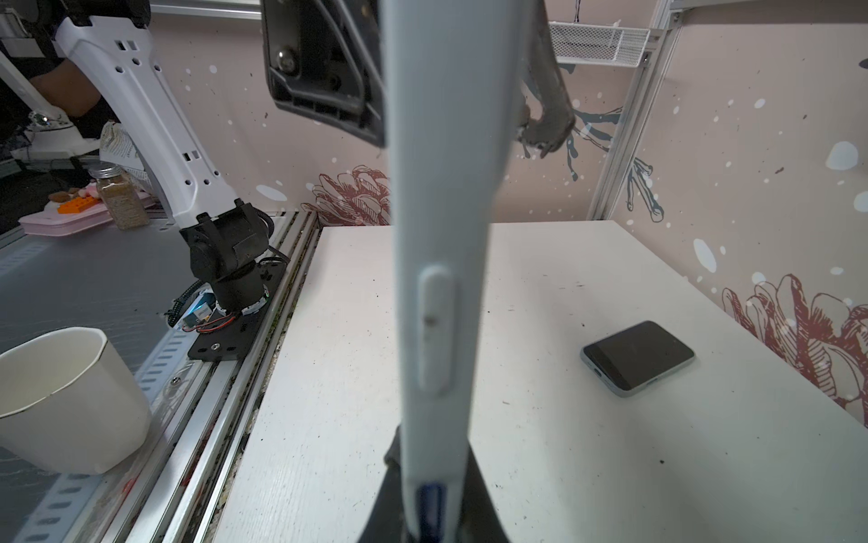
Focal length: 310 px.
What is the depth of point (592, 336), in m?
0.45
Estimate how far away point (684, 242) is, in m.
0.59
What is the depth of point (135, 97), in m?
0.31
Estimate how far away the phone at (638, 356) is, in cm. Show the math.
Actual size ~ 7.6 cm
Opposite edges: (623, 330), (652, 382)
Apparent size = sqrt((652 - 623)**2 + (382 - 330)**2) = 60 px
Distance = focal length * actual size / apparent size = 310 * 7.6 / 60 = 39.3 cm
